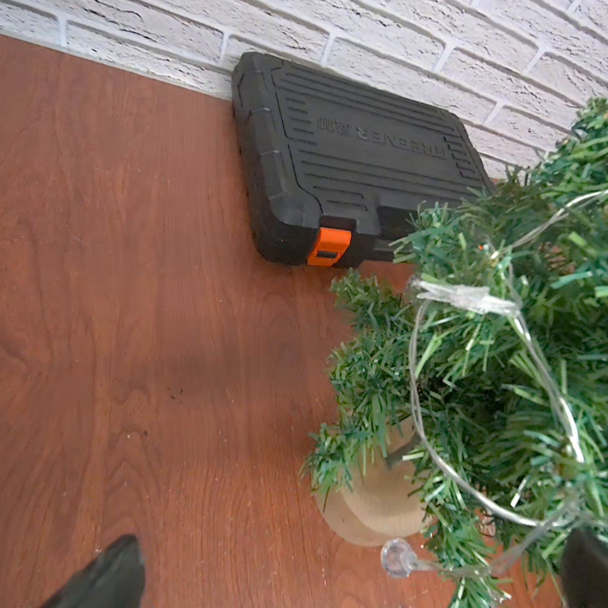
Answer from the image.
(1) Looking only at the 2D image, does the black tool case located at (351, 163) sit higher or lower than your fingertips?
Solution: In the 2D image, the black tool case located at (351, 163) appears higher than the fingertips.
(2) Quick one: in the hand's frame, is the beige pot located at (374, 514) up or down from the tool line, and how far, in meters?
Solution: In the gripper frame, the vertical correction needed to align with the beige pot located at (374, 514) is 0.192 m down.
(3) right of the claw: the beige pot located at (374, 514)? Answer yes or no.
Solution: yes
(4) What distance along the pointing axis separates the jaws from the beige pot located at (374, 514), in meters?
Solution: Depth-wise, along the approach, the beige pot located at (374, 514) lies in front of the fingers by 0.159 m.
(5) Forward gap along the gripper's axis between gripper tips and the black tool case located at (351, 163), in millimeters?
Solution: Depth-wise, along the approach, the black tool case located at (351, 163) lies in front of the fingers by 449 mm.
